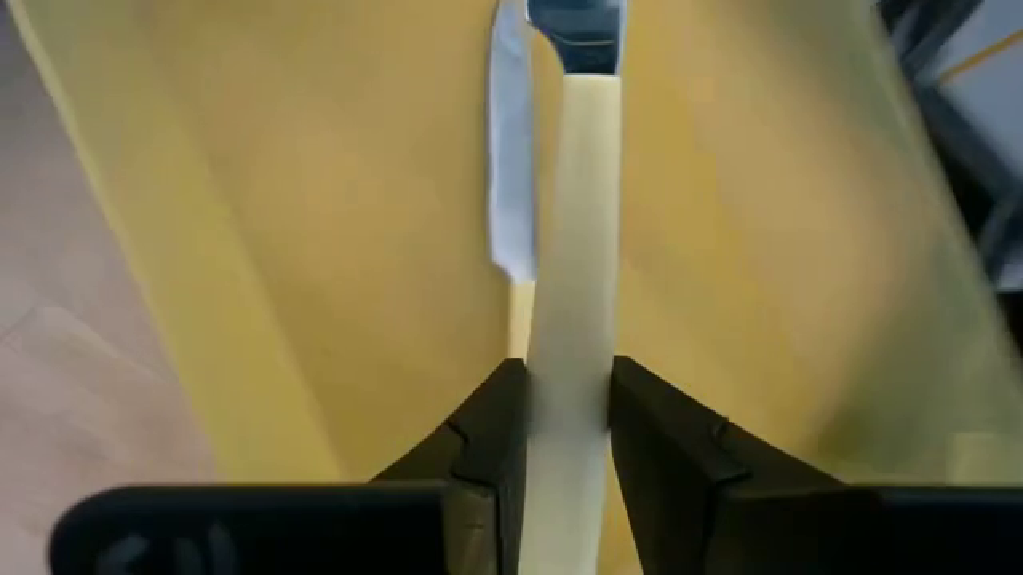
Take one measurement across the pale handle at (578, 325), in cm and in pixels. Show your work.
True span ≈ 1.6 cm
Endpoints: (533, 322), (615, 328)
Span in the image = √((615 − 533)² + (328 − 322)²) = 82 px
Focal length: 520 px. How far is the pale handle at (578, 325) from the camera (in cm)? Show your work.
Distance = focal length × true span ÷ span in the image = 520 × 1.6 ÷ 82 = 10.1 cm
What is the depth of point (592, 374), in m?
0.098
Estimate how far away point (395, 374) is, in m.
0.166
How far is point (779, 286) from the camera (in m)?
0.203
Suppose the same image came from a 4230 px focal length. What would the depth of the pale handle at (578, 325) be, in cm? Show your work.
Distance = focal length × true span ÷ span in the image = 4230 × 1.6 ÷ 82 = 82.5 cm
